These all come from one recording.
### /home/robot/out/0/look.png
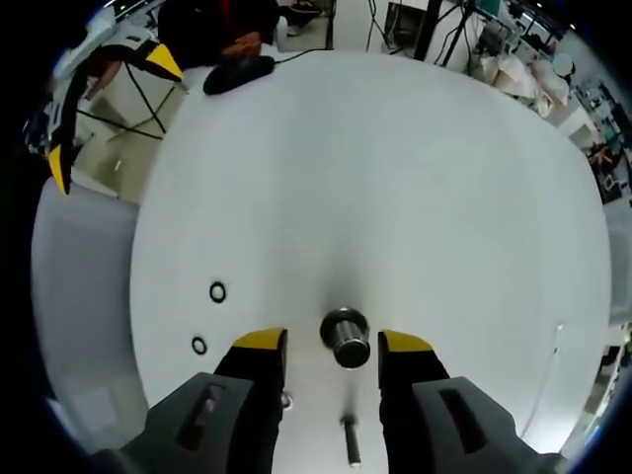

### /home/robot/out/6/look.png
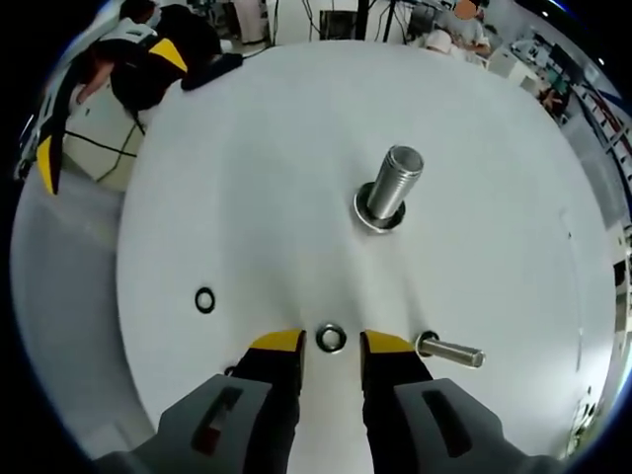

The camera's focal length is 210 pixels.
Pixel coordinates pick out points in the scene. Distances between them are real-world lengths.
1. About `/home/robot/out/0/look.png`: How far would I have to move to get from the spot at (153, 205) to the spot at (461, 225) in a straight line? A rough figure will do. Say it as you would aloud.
Thirty-four centimetres
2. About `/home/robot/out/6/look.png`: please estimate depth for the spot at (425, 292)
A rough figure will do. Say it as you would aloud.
Thirteen centimetres
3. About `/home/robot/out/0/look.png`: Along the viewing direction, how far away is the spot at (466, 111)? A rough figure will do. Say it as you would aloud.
Twenty centimetres
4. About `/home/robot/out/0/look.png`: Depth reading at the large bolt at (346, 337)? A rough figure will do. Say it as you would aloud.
Ten centimetres
